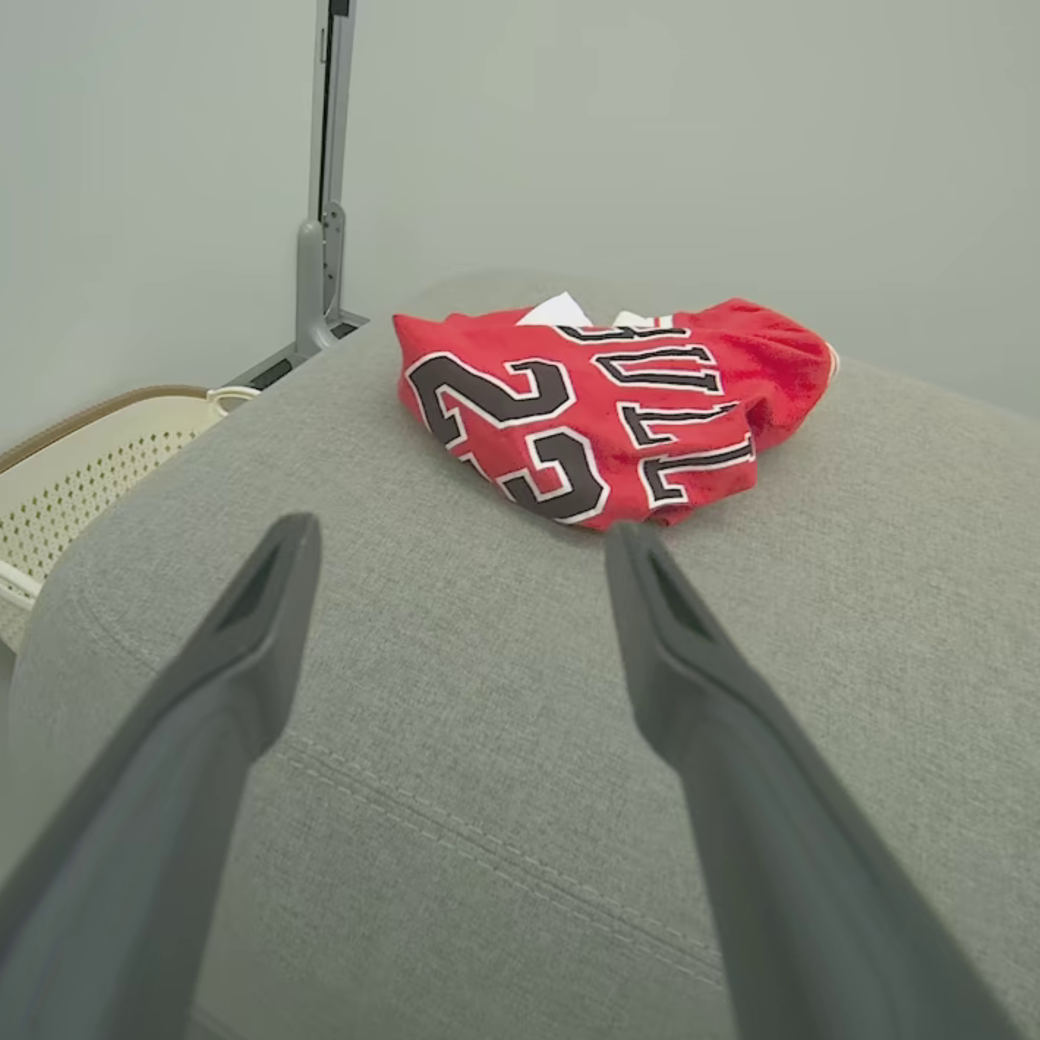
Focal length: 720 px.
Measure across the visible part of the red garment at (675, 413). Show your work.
Physical size ≈ 18.7 cm
Edge pixels: (425, 425), (812, 407)
Size in the image = √((812 − 425)² + (425 − 407)²) = 387 px
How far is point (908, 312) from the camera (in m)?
0.817
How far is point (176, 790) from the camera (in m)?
0.066
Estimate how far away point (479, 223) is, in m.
0.980
